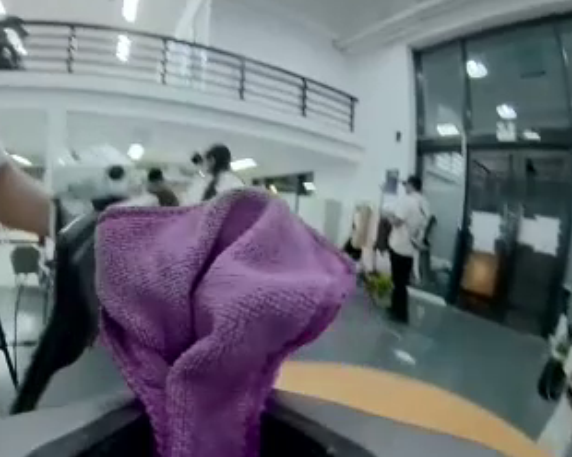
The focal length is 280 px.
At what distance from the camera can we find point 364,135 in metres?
5.281

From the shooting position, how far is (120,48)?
3177 mm

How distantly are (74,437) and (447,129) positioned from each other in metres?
5.392

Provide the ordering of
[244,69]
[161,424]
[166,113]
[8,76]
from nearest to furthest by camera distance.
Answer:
[161,424] < [8,76] < [166,113] < [244,69]

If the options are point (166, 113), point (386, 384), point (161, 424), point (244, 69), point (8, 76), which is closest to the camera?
point (161, 424)

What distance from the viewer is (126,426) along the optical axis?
0.060 m

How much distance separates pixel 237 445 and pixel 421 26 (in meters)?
5.728

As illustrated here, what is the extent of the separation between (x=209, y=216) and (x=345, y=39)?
604.1cm

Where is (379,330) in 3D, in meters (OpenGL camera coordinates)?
(1.113, -1.158, -3.170)

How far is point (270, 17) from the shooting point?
4.283 m

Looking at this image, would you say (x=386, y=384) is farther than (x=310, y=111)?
No

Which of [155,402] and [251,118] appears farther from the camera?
[251,118]

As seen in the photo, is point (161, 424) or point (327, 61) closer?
point (161, 424)

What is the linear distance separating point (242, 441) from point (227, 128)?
4212 millimetres

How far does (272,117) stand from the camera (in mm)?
4293

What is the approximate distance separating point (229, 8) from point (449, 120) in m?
3.940

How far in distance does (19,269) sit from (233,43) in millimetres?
4637

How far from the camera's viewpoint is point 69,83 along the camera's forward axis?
2394 mm

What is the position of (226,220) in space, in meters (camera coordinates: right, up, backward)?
(-0.020, 0.003, -0.090)

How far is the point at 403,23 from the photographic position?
4055 mm

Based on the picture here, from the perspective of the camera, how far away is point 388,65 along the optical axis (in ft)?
15.552

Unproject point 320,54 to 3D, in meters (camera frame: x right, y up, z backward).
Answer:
(0.758, 3.220, -4.893)

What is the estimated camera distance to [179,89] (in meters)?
3.319
